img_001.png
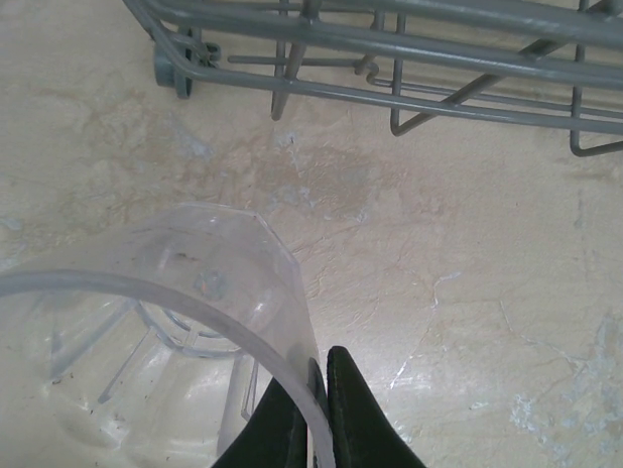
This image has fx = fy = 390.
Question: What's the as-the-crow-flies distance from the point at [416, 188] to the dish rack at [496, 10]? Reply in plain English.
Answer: Between the point at [416, 188] and the dish rack at [496, 10], the distance is 16.8 cm.

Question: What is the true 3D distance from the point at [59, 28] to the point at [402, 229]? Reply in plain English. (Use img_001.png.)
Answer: Between the point at [59, 28] and the point at [402, 229], the distance is 22.2 cm.

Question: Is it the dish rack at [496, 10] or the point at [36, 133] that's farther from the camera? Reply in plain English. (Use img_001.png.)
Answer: Of the pair the dish rack at [496, 10] and the point at [36, 133], the one farther out is the point at [36, 133].

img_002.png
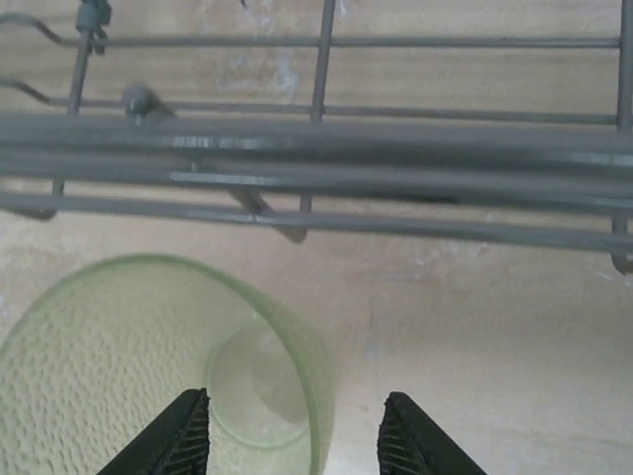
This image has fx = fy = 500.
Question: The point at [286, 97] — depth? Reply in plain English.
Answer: The distance from the camera to the point at [286, 97] is 23.4 cm.

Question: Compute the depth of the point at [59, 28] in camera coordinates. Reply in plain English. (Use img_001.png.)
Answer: The distance from the camera to the point at [59, 28] is 20.8 cm.

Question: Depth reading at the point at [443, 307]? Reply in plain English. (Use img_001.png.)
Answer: The depth of the point at [443, 307] is 24.6 cm.

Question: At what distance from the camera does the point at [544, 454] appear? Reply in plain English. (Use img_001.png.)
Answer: Looking through the camera, the point at [544, 454] is about 25.9 cm away.

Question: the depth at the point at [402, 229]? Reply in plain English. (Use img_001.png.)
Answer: The z-distance from the camera to the point at [402, 229] is 24.1 cm.

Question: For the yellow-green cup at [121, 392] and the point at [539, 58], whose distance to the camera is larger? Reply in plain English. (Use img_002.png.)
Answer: Between the yellow-green cup at [121, 392] and the point at [539, 58], the one lying at greater depth is the point at [539, 58].

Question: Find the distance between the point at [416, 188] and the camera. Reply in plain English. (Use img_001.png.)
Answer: The depth of the point at [416, 188] is 24.2 cm.

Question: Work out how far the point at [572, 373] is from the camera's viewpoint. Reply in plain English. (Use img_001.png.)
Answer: The z-distance from the camera to the point at [572, 373] is 26.1 cm.

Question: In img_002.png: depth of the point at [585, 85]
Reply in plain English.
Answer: The point at [585, 85] lies at roughly 21.4 cm from the camera.

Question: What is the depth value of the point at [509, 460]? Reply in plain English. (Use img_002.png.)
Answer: The distance between the lens and the point at [509, 460] is 19.3 cm.

